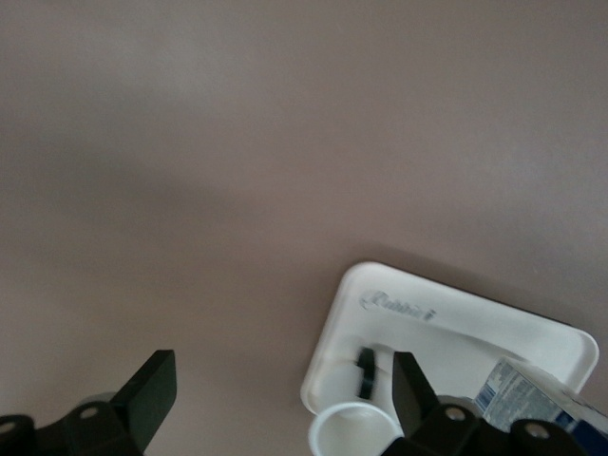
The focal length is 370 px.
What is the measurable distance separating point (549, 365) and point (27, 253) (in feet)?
2.16

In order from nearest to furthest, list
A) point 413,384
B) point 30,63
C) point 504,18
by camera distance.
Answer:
point 413,384 < point 504,18 < point 30,63

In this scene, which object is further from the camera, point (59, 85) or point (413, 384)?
point (59, 85)

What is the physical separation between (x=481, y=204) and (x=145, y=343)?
1.460 feet

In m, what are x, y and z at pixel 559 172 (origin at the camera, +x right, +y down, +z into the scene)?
(0.265, -0.063, 0.384)

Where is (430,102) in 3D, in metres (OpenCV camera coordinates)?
(0.128, -0.135, 0.380)

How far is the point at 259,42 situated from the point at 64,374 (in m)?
0.50

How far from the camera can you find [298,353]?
0.46 m

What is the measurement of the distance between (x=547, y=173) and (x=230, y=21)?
14.52 inches

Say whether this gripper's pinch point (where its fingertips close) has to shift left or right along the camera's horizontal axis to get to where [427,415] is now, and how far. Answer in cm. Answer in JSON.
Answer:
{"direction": "right", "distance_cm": 4.7}

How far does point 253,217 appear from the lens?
0.43m

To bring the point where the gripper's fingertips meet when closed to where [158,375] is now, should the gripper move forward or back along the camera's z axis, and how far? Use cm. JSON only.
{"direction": "back", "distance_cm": 3.1}

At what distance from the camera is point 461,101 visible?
1.237ft

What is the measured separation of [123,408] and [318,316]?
345 mm

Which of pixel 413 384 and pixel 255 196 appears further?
pixel 255 196

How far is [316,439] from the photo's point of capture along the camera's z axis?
385 mm

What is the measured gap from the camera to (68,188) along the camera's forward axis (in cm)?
44.0

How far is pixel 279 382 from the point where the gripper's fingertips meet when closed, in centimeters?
33.8

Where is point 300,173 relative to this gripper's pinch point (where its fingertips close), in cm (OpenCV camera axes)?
(0.3, -12.7, 24.6)

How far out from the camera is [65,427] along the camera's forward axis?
0.10m

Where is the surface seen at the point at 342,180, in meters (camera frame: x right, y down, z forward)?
(0.039, -0.057, 0.407)

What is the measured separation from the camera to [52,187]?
442 millimetres

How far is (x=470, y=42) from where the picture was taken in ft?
1.19

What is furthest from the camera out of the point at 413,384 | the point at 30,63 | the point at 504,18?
the point at 30,63

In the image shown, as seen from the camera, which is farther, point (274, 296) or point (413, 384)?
point (274, 296)

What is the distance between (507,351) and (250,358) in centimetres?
31.3

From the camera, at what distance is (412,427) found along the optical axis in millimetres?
119
